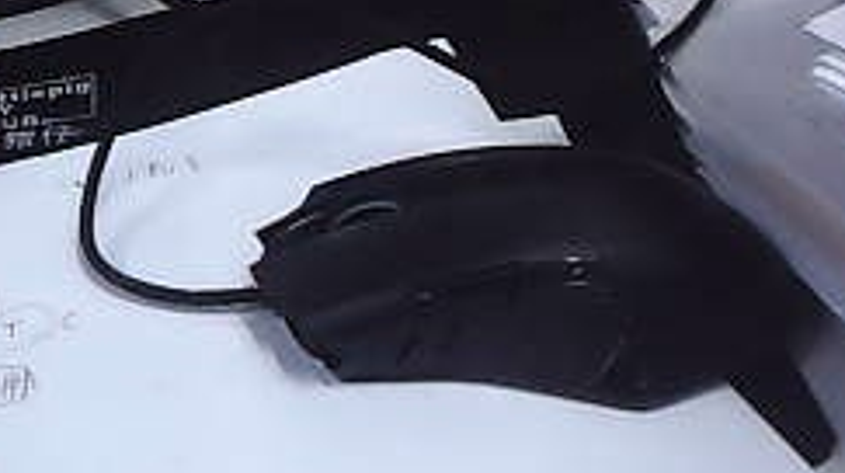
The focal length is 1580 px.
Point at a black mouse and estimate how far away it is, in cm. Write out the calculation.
Location: (558, 269)
Endpoints: (261, 244), (801, 298)
Size in the image = √((801 − 261)² + (298 − 244)²) = 543 px
Physical size ≈ 12.4 cm
Distance = focal length × physical size / size in the image = 1580 × 12.4 / 543 = 36.1 cm
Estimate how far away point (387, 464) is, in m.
0.334
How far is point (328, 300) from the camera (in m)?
0.355
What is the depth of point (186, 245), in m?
0.406
